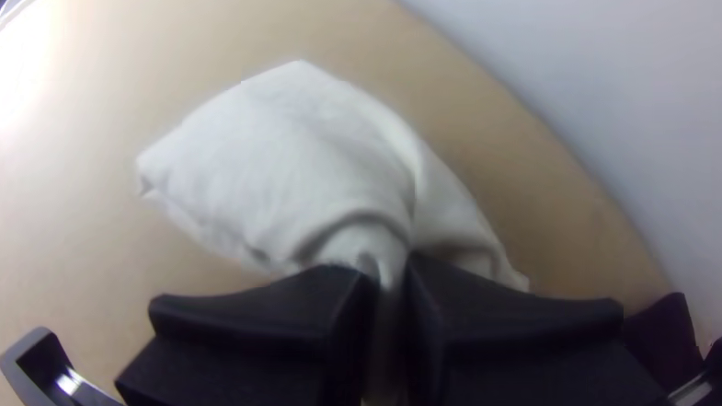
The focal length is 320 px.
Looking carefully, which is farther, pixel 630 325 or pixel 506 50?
pixel 506 50

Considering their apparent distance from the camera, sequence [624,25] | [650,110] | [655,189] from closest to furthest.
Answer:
[624,25], [650,110], [655,189]

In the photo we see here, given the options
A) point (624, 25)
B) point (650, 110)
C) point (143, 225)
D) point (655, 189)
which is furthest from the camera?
point (655, 189)

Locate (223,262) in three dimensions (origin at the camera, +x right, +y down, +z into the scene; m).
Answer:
(-0.091, 0.040, 0.191)

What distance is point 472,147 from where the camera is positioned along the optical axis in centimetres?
26.3

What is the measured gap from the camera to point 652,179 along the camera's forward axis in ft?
0.956

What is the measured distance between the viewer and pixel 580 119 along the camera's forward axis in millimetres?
336

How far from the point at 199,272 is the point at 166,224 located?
1.65 inches

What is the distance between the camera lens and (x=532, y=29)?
309 mm

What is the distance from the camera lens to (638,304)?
233 millimetres

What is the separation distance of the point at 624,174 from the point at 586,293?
22.5 cm

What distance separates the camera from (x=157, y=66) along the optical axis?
236mm

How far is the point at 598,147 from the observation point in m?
0.338

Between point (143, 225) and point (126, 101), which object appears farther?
point (126, 101)

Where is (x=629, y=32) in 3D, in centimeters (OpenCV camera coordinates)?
(29.6, -18.3, 21.5)

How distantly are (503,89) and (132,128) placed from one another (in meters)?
0.367

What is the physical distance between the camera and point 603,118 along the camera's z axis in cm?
30.8

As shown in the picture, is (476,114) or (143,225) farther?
(476,114)

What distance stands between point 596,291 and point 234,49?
0.415 m

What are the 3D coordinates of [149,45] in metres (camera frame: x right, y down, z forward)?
(-0.226, -0.155, 0.244)

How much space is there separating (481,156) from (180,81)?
27.9 cm

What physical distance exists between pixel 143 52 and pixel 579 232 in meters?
0.472

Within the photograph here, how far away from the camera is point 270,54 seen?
0.860 feet
